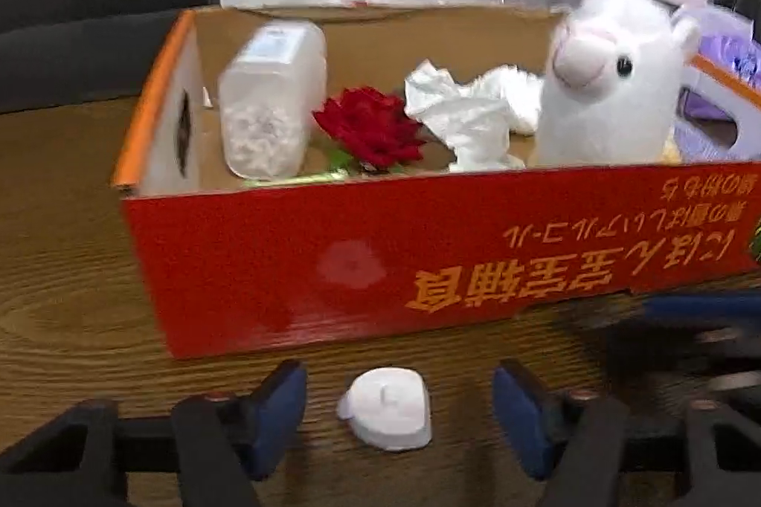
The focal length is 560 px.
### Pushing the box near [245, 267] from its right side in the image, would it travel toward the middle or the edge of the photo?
the edge

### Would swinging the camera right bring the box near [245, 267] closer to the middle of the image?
no

